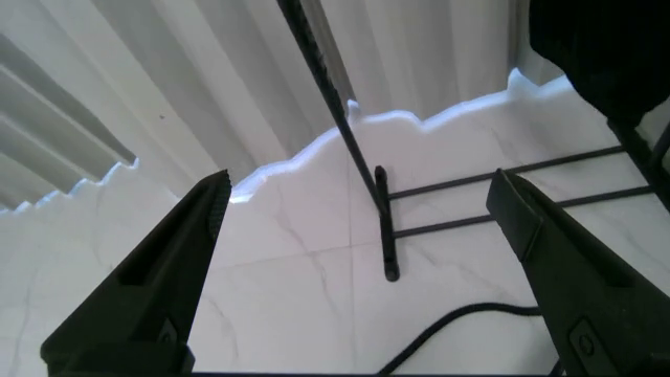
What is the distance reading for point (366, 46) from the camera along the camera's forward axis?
3.722 feet

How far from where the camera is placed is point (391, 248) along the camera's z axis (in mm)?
952

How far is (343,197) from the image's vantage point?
1.136 m

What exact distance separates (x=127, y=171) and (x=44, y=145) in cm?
33.0

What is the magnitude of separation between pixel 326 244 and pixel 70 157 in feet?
4.295

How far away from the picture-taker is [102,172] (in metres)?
1.636

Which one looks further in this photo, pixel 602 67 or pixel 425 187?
pixel 425 187

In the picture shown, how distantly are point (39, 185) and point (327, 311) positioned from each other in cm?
158.2

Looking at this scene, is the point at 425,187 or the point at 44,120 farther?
the point at 44,120

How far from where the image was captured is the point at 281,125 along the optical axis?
1.238 metres

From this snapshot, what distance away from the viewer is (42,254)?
4.691 ft

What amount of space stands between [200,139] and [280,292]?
1.999ft

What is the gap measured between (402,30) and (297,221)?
68.4cm

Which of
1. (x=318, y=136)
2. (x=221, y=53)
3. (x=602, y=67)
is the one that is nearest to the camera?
(x=602, y=67)

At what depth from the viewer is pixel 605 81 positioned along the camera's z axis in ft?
1.998

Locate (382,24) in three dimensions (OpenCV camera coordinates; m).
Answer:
(0.160, -0.520, 1.040)

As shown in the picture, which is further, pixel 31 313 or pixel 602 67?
pixel 31 313

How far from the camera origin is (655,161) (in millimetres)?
838

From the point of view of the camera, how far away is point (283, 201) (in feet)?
3.948

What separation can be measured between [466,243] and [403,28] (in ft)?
2.164

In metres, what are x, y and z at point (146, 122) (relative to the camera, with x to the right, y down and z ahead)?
(-0.616, -0.238, 1.129)

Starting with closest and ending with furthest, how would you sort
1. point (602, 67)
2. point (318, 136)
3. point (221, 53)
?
point (602, 67) → point (221, 53) → point (318, 136)

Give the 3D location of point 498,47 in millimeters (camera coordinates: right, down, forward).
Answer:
(532, -461, 1063)
